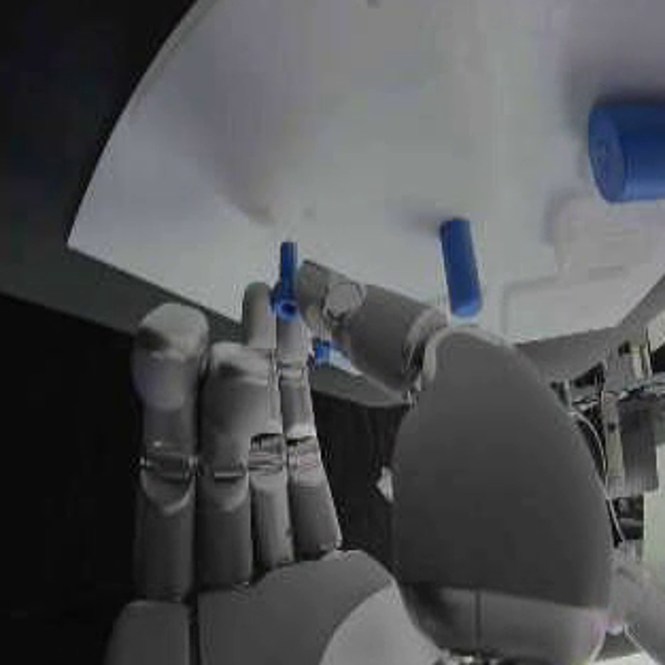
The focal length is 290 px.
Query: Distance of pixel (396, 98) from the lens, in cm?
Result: Its depth is about 9.1 centimeters.
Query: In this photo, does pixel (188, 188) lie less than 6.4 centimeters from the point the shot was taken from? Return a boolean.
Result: False
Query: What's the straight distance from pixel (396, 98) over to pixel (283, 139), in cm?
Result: I get 4.3 centimeters.
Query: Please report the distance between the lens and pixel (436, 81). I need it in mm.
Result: The depth is 84 millimeters.
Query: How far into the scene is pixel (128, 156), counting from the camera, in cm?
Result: 9.9 centimeters from the camera.
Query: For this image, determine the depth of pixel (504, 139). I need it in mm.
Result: 99 millimeters, roughly.
